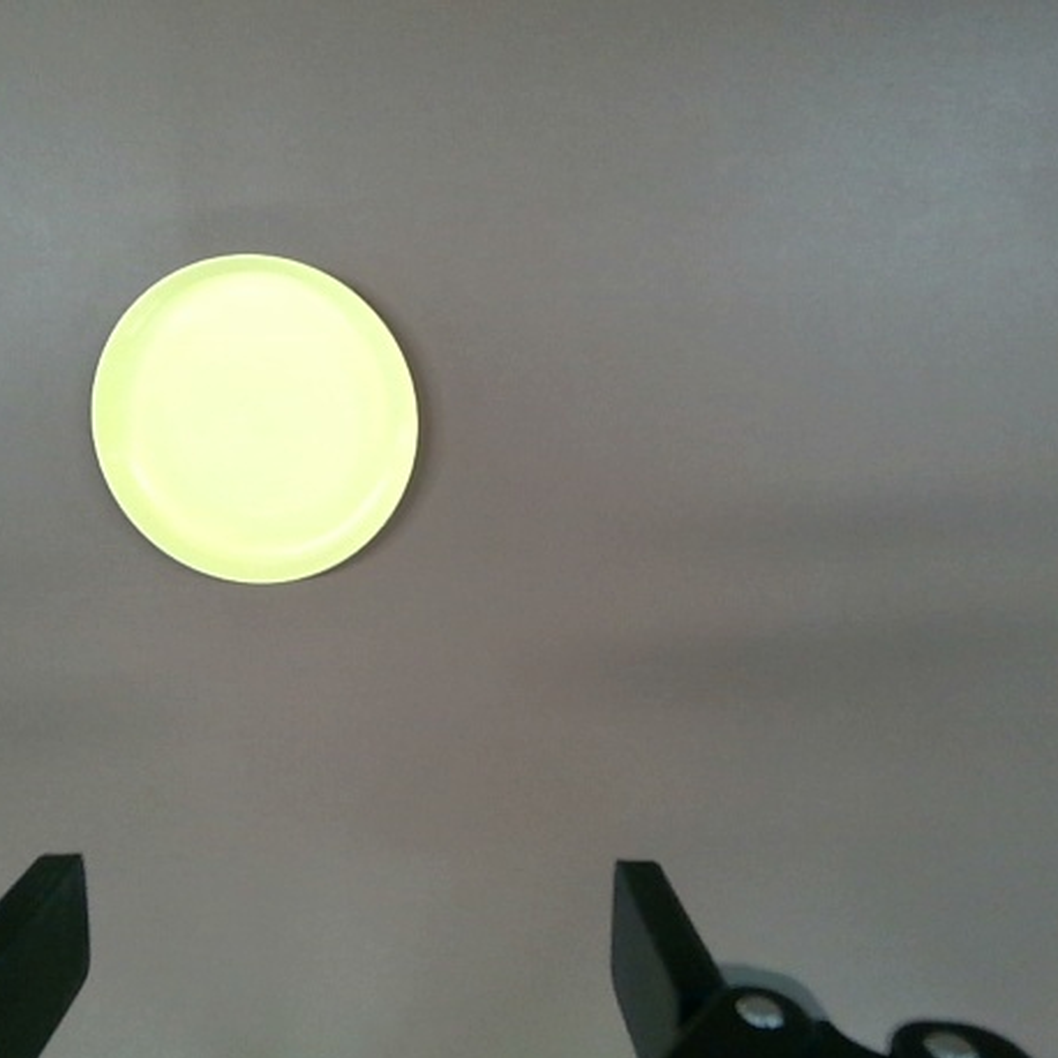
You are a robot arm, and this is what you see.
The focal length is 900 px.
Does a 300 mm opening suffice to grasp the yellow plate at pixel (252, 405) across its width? Yes
